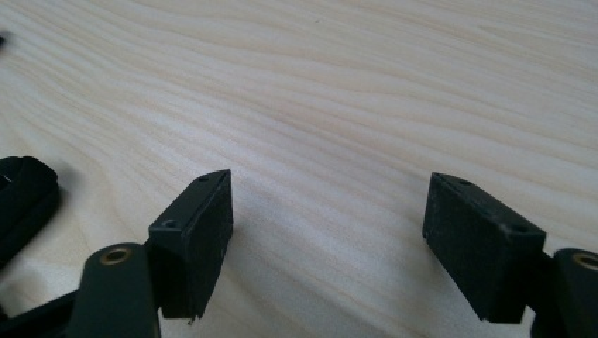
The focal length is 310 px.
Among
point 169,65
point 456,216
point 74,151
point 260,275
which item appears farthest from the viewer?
point 169,65

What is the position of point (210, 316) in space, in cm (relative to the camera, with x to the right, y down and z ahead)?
(-2.7, 4.5, 9.4)

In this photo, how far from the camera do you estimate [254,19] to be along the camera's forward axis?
0.17m

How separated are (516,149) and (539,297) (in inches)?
3.21

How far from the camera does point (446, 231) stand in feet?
0.27

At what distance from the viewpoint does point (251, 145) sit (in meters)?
0.13

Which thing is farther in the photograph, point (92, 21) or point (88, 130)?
point (92, 21)

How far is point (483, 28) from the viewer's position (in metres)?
0.16

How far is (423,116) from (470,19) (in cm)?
7.8

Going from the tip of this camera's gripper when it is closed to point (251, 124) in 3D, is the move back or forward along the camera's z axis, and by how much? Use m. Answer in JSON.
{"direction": "forward", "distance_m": 0.019}

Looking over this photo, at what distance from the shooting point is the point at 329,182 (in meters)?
0.12

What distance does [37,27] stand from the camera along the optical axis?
163 millimetres

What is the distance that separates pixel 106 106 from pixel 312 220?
105 mm

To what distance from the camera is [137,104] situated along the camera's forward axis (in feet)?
0.45

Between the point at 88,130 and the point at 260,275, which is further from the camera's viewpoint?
the point at 88,130

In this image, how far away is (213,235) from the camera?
7.6 centimetres

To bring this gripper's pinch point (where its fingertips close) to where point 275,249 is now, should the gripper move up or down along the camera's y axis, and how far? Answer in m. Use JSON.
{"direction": "down", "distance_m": 0.021}

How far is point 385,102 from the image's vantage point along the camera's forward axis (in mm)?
137

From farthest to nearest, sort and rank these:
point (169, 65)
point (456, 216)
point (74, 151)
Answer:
point (169, 65), point (74, 151), point (456, 216)

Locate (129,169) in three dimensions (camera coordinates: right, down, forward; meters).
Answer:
(-0.067, 0.000, 0.120)

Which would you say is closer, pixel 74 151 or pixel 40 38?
pixel 74 151

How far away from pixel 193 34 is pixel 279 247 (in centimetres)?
12.3

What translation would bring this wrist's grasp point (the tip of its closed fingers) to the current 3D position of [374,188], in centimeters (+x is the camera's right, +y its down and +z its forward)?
(2.0, 0.1, 0.3)

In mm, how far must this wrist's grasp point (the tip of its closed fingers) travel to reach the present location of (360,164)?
20

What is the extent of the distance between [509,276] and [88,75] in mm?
179

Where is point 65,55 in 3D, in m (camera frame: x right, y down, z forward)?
(-0.117, -0.057, 0.153)

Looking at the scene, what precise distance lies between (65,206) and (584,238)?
0.606 feet
